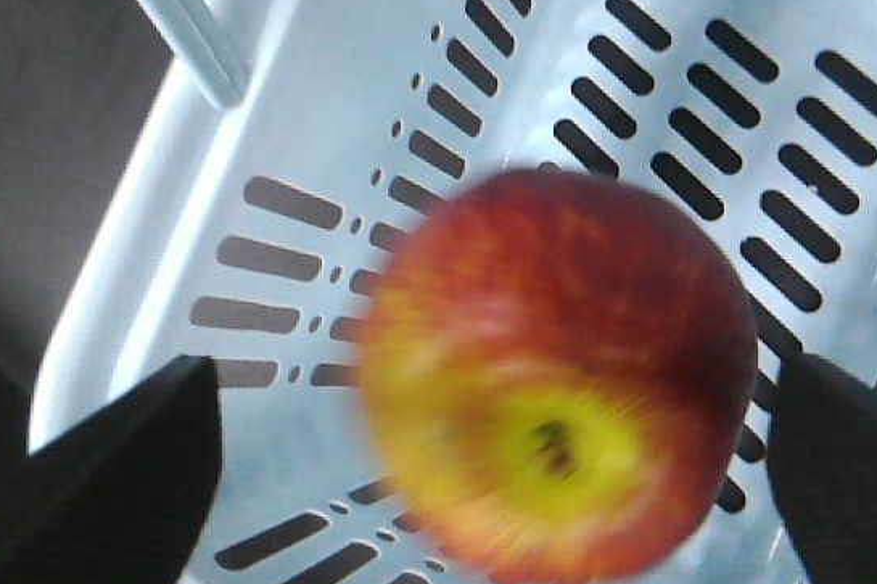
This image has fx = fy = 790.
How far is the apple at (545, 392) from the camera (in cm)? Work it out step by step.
True size: about 7.1 cm
Opposite edges: (487, 572), (613, 182)
Apparent size = sqrt((613 - 487)^2 + (572 - 182)^2) = 410 px
Distance = focal length * true size / apparent size = 790 * 7.1 / 410 = 13.7 cm
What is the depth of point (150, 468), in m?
0.097
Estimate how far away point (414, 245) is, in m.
0.145
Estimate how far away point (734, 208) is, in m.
0.297
